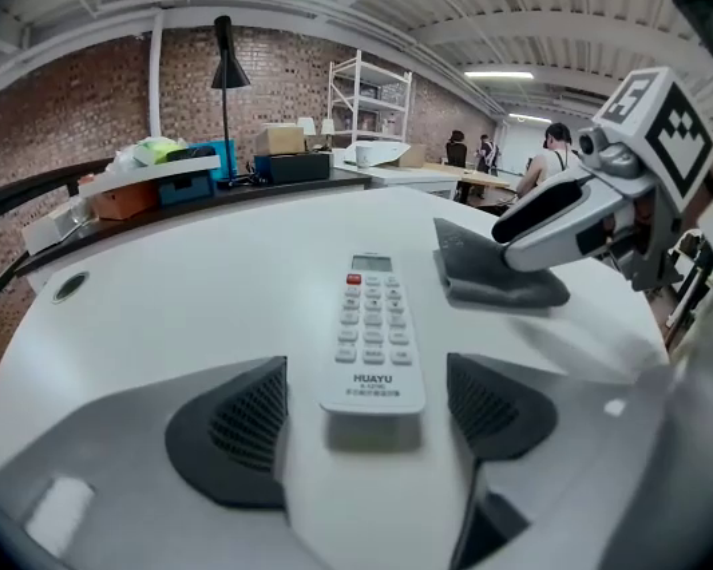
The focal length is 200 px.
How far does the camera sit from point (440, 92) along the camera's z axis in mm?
2863

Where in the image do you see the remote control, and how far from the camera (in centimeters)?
(371, 321), 10.3 centimeters

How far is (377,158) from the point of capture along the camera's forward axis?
862 millimetres

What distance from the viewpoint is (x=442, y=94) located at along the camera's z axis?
288.8cm

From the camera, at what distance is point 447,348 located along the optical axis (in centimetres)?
12.4

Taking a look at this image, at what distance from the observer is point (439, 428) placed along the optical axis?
0.086 metres

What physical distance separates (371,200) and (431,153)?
4488 millimetres

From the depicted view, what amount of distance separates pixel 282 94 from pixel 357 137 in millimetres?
1214

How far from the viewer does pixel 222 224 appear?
26.8cm

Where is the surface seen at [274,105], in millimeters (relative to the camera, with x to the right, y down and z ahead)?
(-1010, -2125, 1782)

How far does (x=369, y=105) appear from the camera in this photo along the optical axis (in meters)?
2.014

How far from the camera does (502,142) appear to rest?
420.2cm

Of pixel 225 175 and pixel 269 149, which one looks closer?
pixel 269 149

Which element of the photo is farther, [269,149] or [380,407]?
[269,149]

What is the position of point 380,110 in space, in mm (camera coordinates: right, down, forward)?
(351, -2596, 2363)

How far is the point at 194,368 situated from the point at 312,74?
3.187m

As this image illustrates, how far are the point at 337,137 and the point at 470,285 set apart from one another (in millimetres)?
3065

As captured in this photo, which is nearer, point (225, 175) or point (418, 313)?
point (418, 313)
